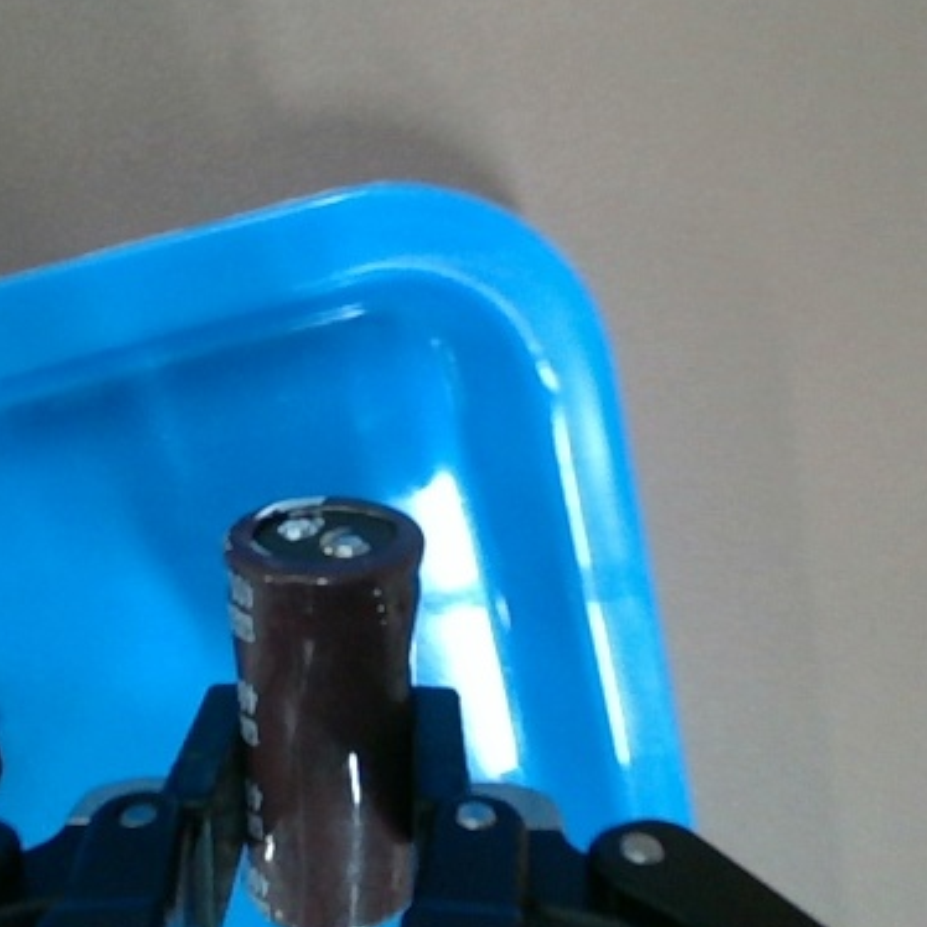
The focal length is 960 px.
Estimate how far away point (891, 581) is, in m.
0.21
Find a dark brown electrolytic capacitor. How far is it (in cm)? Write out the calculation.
Location: (323, 568)
Edge pixels: (241, 717), (410, 717)
Size in the image = 410 - 241 = 169 px
True size ≈ 2.4 cm
Depth = focal length × true size / size in the image = 960 × 2.4 / 169 = 13.6 cm
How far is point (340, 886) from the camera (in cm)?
14.1
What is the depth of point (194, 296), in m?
0.14
